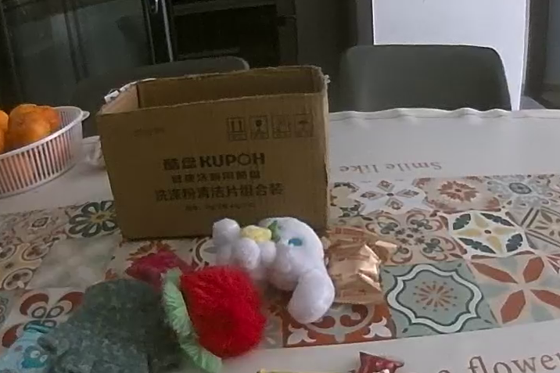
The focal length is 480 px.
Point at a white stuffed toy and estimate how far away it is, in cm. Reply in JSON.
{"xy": [280, 251], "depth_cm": 39.9}
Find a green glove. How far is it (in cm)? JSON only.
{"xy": [119, 339], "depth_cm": 35.5}
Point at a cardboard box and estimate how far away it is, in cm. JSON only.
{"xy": [202, 148], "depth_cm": 46.4}
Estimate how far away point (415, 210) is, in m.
0.543
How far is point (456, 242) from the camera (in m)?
0.485
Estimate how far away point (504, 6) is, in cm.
144.1
